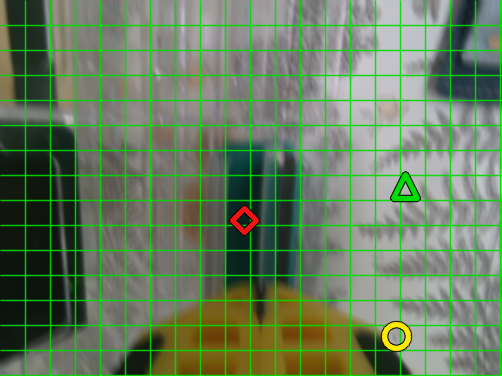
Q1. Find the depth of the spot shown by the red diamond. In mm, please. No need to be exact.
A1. About 111 millimetres.

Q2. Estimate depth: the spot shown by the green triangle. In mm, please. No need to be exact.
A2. About 131 millimetres.

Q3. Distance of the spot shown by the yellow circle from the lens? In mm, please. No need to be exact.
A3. About 143 millimetres.

